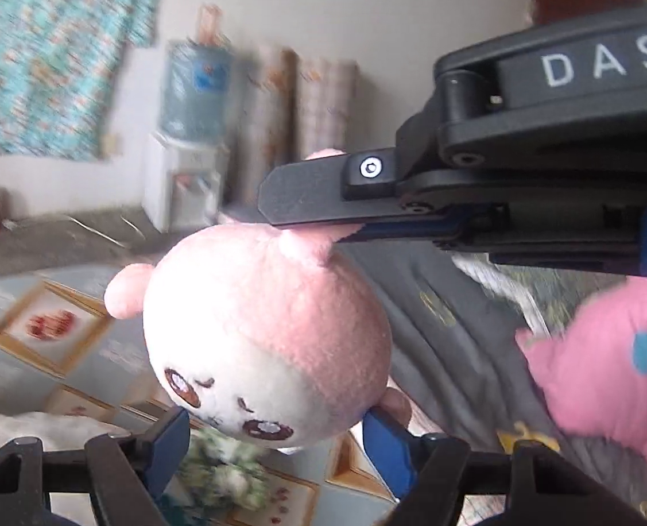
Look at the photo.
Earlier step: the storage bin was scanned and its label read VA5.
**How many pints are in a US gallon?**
There are 8 pints in a US gallon.

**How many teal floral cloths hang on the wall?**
There is one teal floral cloth hanging on the wall.

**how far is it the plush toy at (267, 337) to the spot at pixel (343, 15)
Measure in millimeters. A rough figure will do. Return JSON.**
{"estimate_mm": 2054}

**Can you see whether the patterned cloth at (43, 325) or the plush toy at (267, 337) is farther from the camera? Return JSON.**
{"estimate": "patterned cloth"}

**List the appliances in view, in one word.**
Dispenser

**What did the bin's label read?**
The bin's label read VA5.

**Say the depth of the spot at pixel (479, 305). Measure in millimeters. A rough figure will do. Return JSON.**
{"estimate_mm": 618}

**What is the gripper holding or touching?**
The gripper is touching a pink and white plush toy with a round head.

